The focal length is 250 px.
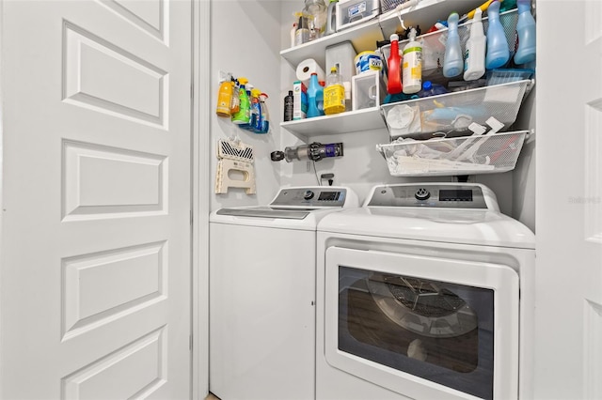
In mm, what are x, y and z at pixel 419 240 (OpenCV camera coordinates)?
(379, 131, 787)

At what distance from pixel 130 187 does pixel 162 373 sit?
2.91 feet

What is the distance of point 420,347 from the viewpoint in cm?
83

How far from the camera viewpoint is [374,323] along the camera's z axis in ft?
2.95

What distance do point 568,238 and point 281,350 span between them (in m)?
1.03

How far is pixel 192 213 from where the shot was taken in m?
1.29

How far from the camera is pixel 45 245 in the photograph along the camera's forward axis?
31.4 inches

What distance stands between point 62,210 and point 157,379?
34.5 inches

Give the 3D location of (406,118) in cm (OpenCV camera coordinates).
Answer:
(51, -39, 117)

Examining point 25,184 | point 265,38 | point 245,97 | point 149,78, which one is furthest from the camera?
point 265,38

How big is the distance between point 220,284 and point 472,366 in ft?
3.58

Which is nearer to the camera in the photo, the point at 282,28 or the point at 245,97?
the point at 245,97

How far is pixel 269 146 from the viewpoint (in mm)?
1869

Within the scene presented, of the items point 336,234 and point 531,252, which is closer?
point 531,252

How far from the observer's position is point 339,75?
150cm

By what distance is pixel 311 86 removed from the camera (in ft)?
5.32

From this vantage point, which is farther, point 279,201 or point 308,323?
point 279,201

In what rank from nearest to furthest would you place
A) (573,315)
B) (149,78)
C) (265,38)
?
(573,315) → (149,78) → (265,38)

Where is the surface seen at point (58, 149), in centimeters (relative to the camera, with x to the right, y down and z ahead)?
(-82, -17, 83)

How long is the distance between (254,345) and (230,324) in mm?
175

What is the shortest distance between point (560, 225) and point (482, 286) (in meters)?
0.25

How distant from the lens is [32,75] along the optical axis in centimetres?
77

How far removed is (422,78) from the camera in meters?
1.28
